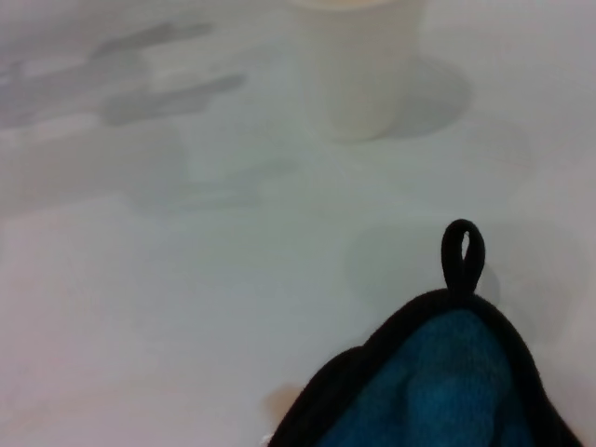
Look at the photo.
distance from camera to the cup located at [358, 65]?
262 mm
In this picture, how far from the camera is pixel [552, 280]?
249 mm
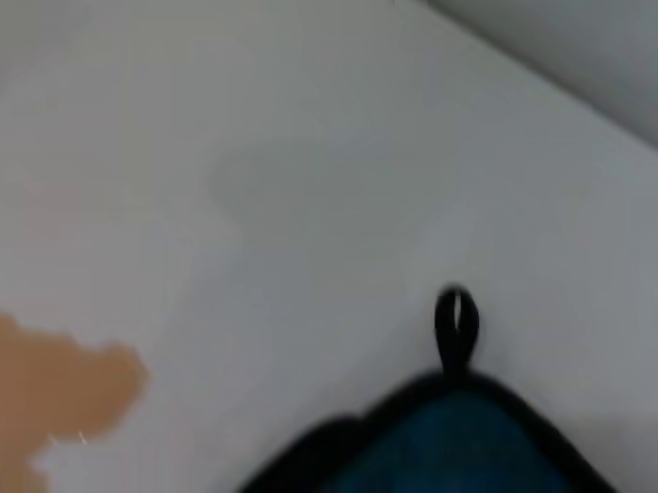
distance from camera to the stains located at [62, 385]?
249 mm
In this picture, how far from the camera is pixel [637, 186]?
297 mm
